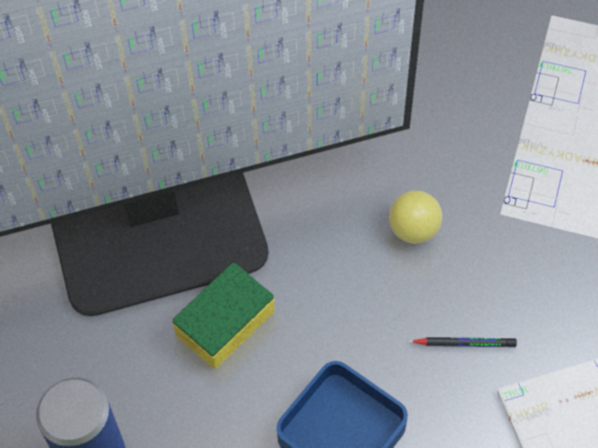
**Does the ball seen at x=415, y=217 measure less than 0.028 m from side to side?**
no

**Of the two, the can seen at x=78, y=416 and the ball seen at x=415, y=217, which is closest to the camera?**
That would be the can.

